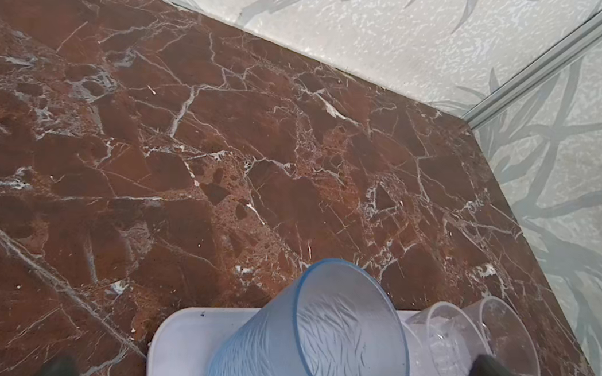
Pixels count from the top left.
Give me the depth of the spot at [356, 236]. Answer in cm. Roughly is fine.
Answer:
Depth: 49 centimetres.
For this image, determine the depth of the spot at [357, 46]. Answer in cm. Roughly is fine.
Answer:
The spot at [357, 46] sits about 69 centimetres away.
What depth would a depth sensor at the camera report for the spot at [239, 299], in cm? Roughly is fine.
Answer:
Looks like 36 centimetres.
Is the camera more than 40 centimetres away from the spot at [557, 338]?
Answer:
yes
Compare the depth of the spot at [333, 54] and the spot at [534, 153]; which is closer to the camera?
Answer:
The spot at [333, 54] is in front.
